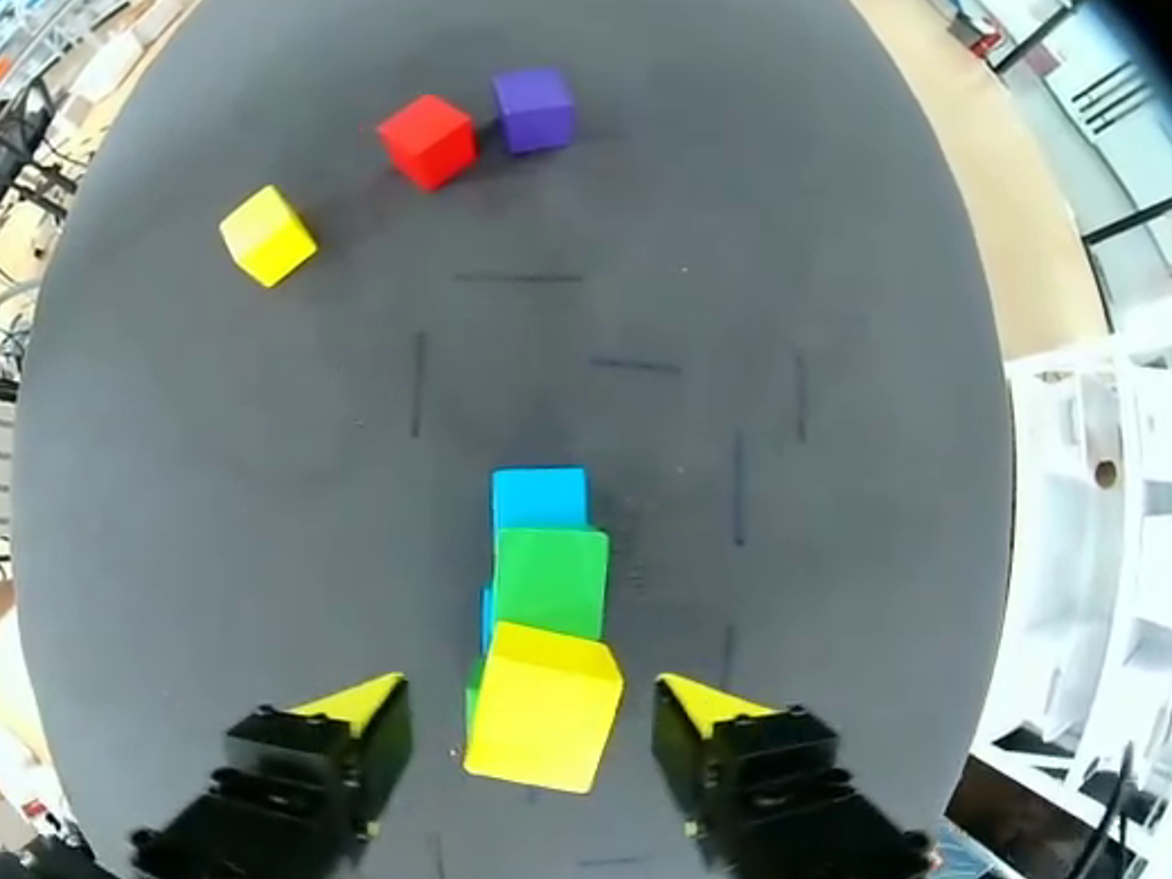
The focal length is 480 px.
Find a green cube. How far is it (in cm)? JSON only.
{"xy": [551, 571], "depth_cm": 12.5}
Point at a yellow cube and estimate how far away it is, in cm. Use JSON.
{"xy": [267, 235], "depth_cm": 14.7}
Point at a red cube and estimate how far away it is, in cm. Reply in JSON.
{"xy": [431, 145], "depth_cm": 14.8}
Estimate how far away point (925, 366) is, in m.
0.18
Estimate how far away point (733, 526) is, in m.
0.18
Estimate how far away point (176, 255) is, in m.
0.17
